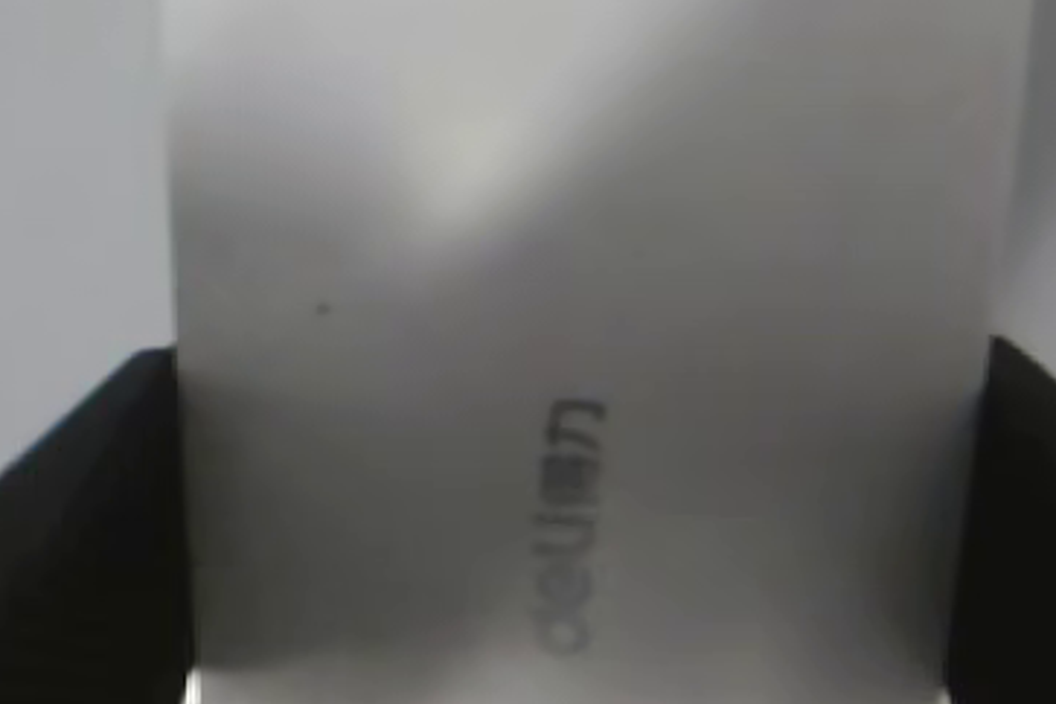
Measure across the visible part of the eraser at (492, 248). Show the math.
Real span ≈ 5.9 cm
Edges: (175, 248), (996, 248)
Apparent span = 996 - 175 = 821 px
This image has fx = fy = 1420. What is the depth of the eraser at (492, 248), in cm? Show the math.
Depth = focal length · real span / apparent span = 1420 · 5.9 / 821 = 10.2 cm
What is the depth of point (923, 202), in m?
0.102
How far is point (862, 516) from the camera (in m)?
0.106
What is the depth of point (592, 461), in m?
0.104
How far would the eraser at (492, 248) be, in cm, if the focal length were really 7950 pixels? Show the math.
Depth = focal length · real span / apparent span = 7950 · 5.9 / 821 = 57.1 cm
